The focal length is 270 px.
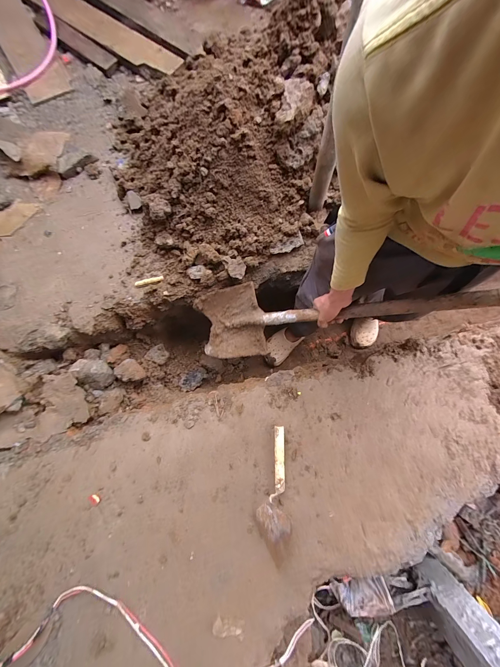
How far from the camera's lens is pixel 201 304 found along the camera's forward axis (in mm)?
875

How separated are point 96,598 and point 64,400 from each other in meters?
0.52

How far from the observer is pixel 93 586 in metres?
0.66

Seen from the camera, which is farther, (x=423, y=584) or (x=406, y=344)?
(x=423, y=584)

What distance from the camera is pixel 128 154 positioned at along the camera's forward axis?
0.96 m

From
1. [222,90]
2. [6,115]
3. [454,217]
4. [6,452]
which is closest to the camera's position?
[454,217]

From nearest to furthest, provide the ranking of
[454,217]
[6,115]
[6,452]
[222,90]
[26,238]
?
[454,217] → [222,90] → [6,452] → [26,238] → [6,115]

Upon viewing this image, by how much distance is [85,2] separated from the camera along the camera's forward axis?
1065mm

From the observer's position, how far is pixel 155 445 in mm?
758

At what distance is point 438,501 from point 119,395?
98.7cm

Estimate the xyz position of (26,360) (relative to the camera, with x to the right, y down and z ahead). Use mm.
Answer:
(-743, 88, 881)

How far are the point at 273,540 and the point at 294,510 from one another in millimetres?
84

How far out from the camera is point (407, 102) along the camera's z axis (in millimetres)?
159

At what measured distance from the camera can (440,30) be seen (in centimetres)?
13.3

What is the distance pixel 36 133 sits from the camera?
95.1cm

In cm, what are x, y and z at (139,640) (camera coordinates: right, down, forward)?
(-27.0, 75.1, 65.0)

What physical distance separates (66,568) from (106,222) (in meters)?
1.00

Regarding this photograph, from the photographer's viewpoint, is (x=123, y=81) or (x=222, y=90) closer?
(x=222, y=90)

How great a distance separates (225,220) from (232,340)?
1.235ft

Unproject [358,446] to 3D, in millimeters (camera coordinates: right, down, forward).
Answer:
(293, 304, 713)

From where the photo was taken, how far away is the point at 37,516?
0.71 meters

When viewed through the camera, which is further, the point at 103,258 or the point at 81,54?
the point at 81,54

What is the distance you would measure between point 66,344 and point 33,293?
196mm
